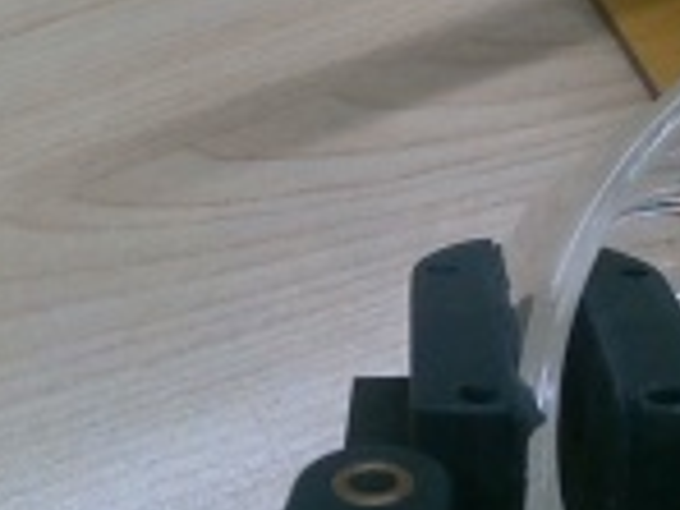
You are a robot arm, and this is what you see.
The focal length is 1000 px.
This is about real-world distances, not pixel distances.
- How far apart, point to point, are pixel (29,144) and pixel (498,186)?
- About 9 centimetres.
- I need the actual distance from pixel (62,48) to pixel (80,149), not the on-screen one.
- About 2 centimetres.
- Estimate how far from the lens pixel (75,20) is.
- About 20 centimetres.
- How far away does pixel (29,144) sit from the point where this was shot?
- About 19 centimetres.
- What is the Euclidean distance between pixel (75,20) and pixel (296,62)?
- About 4 centimetres.
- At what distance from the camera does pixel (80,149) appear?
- About 19 centimetres.
